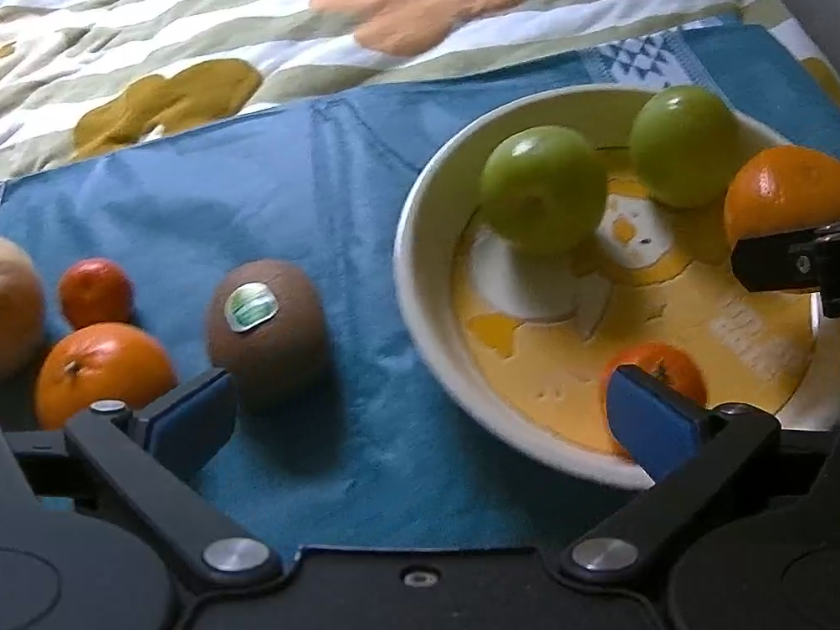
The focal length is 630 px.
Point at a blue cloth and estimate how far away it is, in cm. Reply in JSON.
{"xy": [307, 190], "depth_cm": 31.7}
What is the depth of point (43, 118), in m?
0.747
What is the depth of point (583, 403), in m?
0.221
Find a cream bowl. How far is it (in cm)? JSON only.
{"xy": [424, 290], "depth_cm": 23.6}
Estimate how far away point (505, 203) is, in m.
0.245
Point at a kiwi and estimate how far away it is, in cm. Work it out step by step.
Location: (265, 332)
Edges: (208, 356), (323, 308)
Size in the image = sqrt((323 - 208)**2 + (356 - 308)**2) = 125 px
Actual size ~ 4.8 cm
Depth = focal length * actual size / size in the image = 630 * 4.8 / 125 = 24.2 cm
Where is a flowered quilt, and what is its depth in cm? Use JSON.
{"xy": [265, 6], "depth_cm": 82.5}
